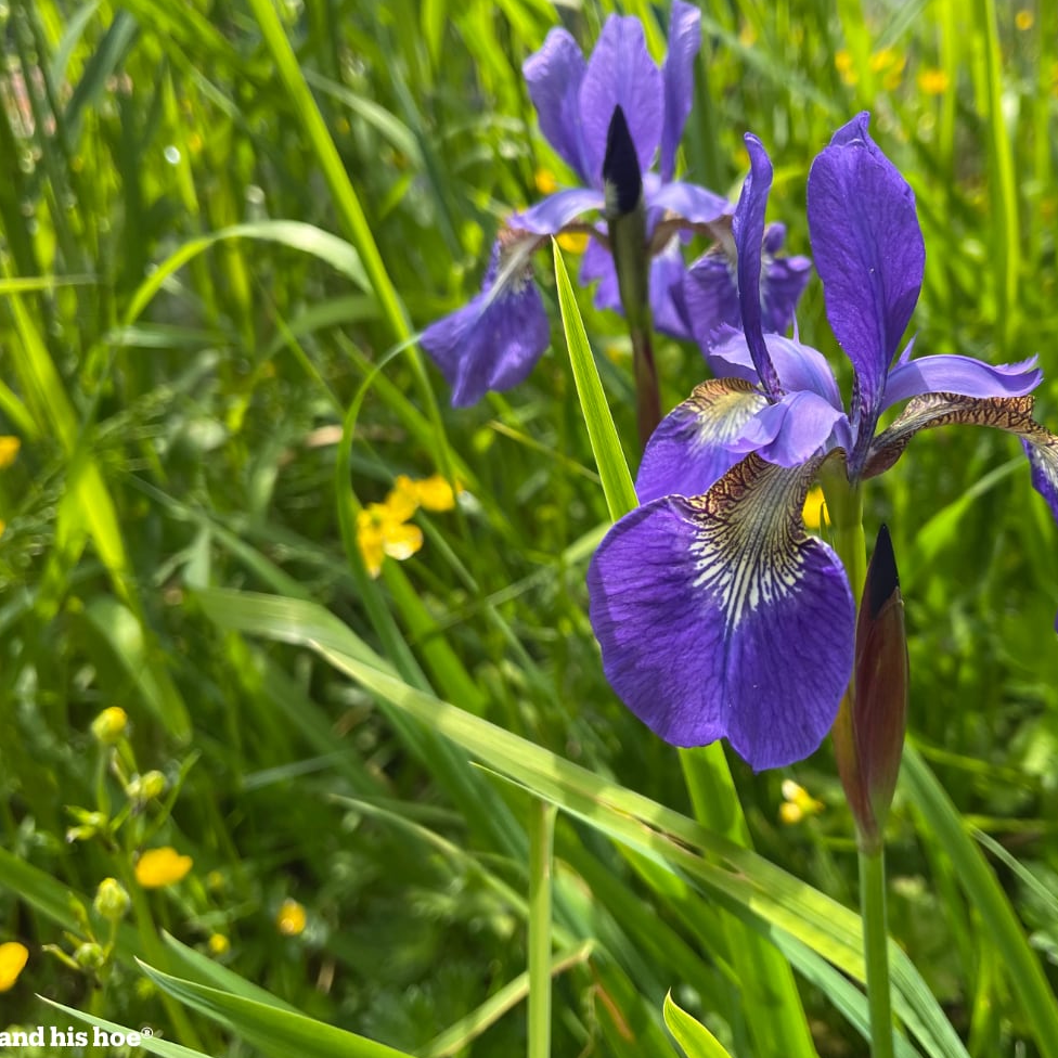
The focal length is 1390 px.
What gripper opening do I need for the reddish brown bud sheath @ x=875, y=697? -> About 0.7 centimeters
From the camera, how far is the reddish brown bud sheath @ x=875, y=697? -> About 17.5 centimeters
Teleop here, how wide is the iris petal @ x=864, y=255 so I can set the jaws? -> About 1.4 centimeters
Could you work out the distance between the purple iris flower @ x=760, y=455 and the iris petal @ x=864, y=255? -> About 3.0 centimeters
